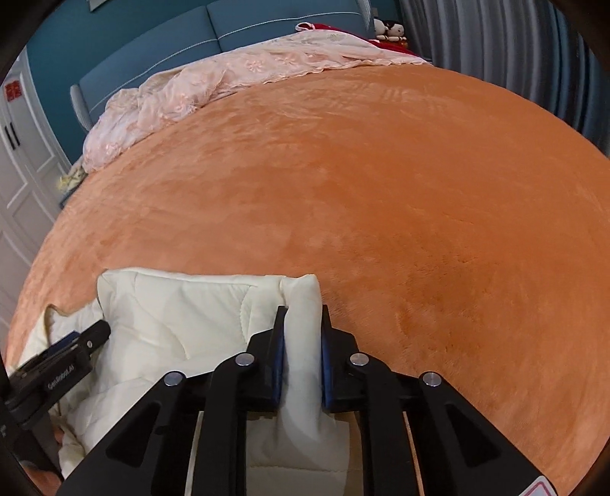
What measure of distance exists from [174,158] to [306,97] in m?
0.295

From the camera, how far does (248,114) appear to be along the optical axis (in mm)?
415

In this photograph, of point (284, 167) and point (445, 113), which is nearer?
point (284, 167)

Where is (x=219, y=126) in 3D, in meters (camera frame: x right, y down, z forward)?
(-0.178, -0.262, 0.407)

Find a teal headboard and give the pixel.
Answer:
[190,42]

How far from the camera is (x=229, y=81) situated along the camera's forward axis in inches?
27.77

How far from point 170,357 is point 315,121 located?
328 mm

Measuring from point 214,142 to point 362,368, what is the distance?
0.391m

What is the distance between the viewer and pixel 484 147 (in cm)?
19.6

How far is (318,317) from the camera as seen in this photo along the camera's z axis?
0.325 ft

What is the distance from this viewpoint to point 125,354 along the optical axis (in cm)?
11.9

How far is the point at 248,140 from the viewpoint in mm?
302

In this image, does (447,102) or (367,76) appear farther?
(367,76)

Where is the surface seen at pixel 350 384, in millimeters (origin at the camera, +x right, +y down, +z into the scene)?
(14, 41, 66)

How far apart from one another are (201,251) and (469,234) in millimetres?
193

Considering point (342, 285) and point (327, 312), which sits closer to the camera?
point (327, 312)

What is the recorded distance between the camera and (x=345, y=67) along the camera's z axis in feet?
2.371

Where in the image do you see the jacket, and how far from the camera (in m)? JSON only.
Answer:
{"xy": [172, 317], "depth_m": 0.127}

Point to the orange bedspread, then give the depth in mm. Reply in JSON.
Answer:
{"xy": [381, 190], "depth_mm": 172}

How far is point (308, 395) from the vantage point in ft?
0.231
